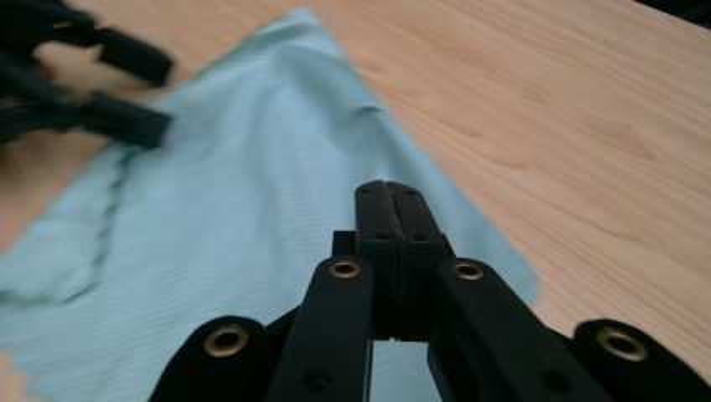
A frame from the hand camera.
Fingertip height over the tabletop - 6.1 centimetres.
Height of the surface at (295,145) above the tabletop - 0.0 centimetres.
